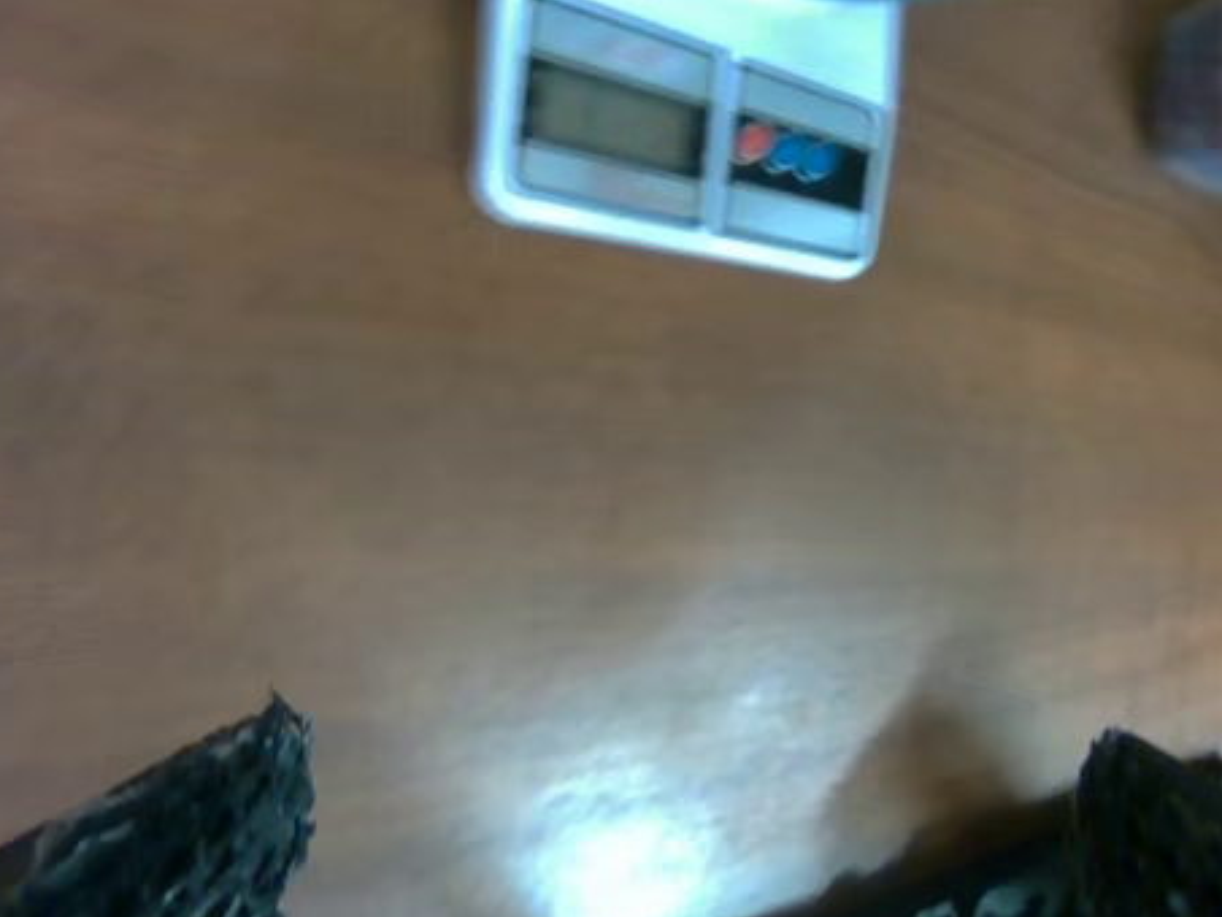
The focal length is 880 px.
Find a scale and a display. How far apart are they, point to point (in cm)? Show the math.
Scale: at (690, 96), depth ≈ 27.7 cm
Display: at (593, 114), depth ≈ 26.0 cm
Difference across the image ≈ 3.1 cm
Depth difference = 27.7 − 26.0 = 1.7 cm
Distance = √(difference across the image² + depth difference²) = √(3.1² + 1.7²) = 3.5 cm
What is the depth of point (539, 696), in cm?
28.0
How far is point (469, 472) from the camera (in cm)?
26.2
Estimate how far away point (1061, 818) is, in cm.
46.2
